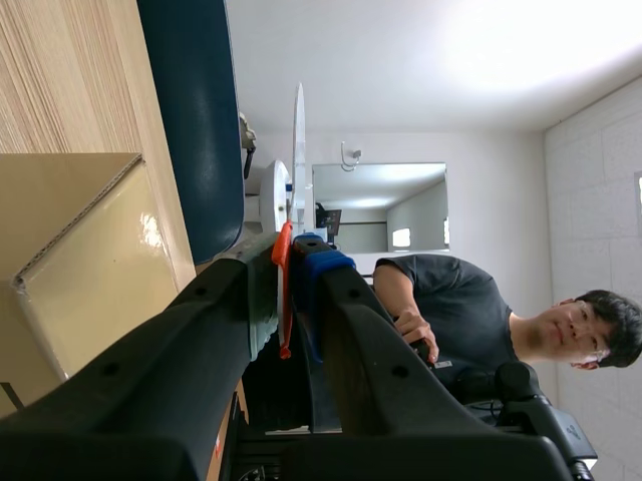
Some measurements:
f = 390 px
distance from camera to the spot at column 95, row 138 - 33.0 centimeters
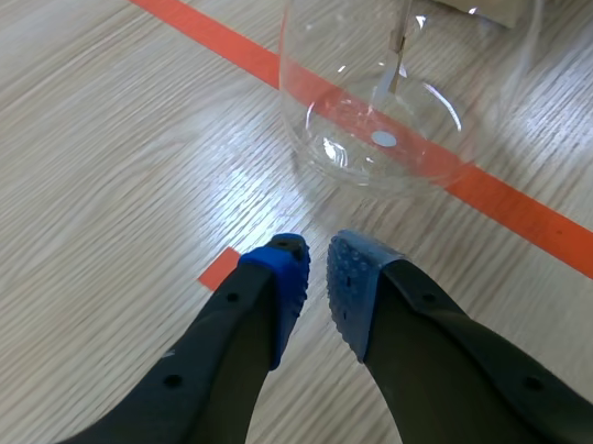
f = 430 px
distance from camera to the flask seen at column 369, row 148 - 20.8 centimeters
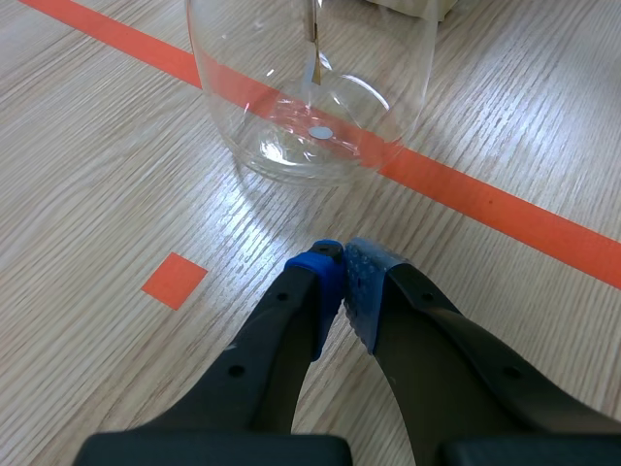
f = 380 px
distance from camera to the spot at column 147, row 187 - 18.2 centimeters
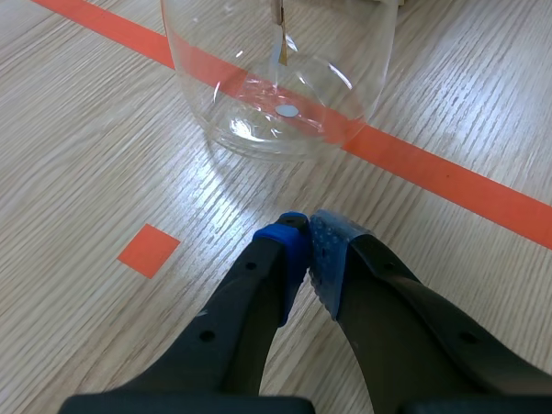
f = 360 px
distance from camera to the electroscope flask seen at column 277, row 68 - 20.6 centimeters
